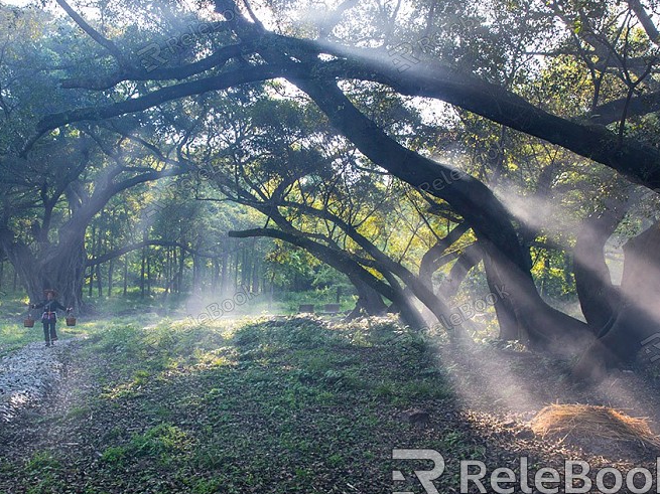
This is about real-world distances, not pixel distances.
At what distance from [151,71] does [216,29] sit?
1.55m

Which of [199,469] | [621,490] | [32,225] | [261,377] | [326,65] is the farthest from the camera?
[32,225]

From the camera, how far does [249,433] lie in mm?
7669

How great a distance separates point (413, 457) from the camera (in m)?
6.66

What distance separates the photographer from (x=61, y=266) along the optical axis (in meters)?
25.9

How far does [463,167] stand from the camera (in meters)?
15.7

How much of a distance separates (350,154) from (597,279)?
27.8 feet

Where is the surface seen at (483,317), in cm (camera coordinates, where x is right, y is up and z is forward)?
(610, -284, 2274)

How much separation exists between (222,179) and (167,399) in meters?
8.65

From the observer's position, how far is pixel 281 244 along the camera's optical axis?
73.5 ft

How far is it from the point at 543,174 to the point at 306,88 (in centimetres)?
787

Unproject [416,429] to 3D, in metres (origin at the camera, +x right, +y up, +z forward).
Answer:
(1.18, -2.51, 7.66)

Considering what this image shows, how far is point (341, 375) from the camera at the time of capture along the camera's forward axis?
1021cm

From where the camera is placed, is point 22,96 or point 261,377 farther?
point 22,96

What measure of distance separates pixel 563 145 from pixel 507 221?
2.17 meters

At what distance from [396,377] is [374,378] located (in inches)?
16.4

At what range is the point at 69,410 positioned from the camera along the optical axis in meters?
9.05

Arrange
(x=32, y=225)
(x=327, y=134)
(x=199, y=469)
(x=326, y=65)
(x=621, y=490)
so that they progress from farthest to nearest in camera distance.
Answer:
(x=32, y=225) > (x=327, y=134) > (x=326, y=65) > (x=199, y=469) > (x=621, y=490)

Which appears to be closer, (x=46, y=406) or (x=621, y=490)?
(x=621, y=490)

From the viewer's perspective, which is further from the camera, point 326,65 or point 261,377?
point 261,377

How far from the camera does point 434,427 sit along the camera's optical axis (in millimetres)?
7718

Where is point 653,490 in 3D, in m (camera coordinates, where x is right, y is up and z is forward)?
(2.83, -2.14, 5.02)

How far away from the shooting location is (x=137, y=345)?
1520 cm
